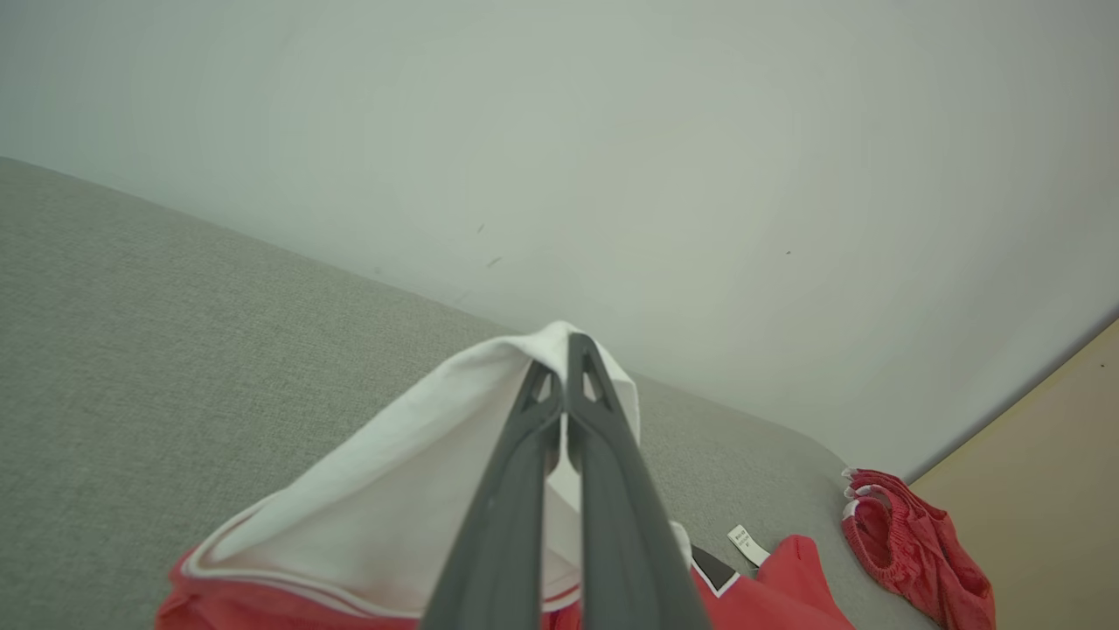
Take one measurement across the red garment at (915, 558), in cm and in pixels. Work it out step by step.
Real size ≈ 8.8 cm
Edge pixels: (892, 592), (947, 515)
Size in the image = √((947 - 892)² + (592 - 515)²) = 95 px
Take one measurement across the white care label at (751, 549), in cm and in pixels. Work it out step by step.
Real size ≈ 3.2 cm
Edge pixels: (733, 530), (763, 561)
Size in the image = √((763 - 733)² + (561 - 530)²) = 43 px
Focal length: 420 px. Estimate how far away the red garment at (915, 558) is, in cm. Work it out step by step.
Distance from the camera = focal length · real size / size in the image = 420 · 8.8 / 95 = 38.9 cm
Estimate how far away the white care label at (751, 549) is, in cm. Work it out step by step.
Distance from the camera = focal length · real size / size in the image = 420 · 3.2 / 43 = 31.3 cm
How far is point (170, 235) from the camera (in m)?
0.273
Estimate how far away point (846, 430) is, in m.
0.863
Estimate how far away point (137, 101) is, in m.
0.345
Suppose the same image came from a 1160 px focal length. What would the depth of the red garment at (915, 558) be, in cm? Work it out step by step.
Distance from the camera = focal length · real size / size in the image = 1160 · 8.8 / 95 = 107.5 cm
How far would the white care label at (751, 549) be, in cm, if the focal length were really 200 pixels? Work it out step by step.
Distance from the camera = focal length · real size / size in the image = 200 · 3.2 / 43 = 14.9 cm
